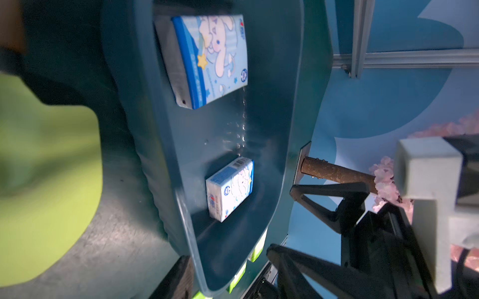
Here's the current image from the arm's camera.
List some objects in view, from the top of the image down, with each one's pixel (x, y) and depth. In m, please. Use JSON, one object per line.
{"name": "blue tissue pack", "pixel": [205, 57], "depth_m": 0.122}
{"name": "pink artificial flower", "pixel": [388, 162], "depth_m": 0.515}
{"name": "brown wooden branch", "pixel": [318, 168], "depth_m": 0.607}
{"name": "pink artificial flower", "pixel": [386, 176], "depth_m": 0.477}
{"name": "small white box", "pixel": [226, 189], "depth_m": 0.192}
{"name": "pink artificial flower", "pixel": [389, 191], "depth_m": 0.464}

